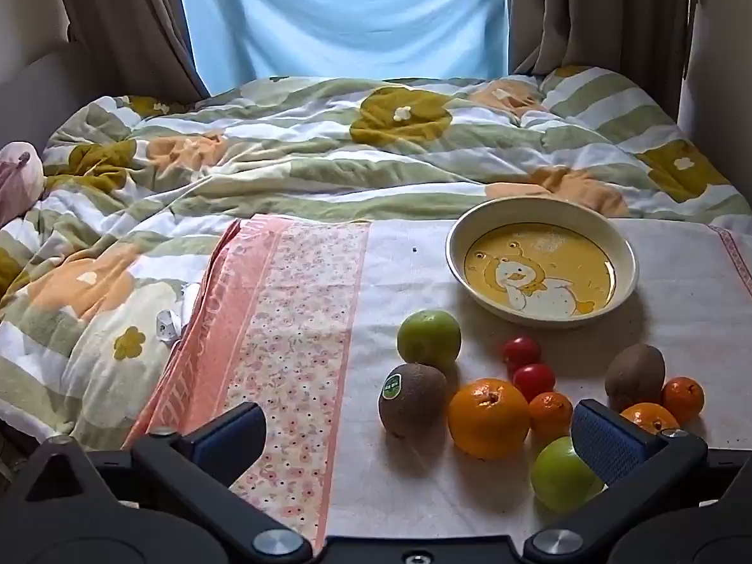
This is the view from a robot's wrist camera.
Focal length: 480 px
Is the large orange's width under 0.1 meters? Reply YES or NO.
YES
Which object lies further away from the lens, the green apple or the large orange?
The green apple
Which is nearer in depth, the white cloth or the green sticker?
The green sticker
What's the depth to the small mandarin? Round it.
0.34 meters
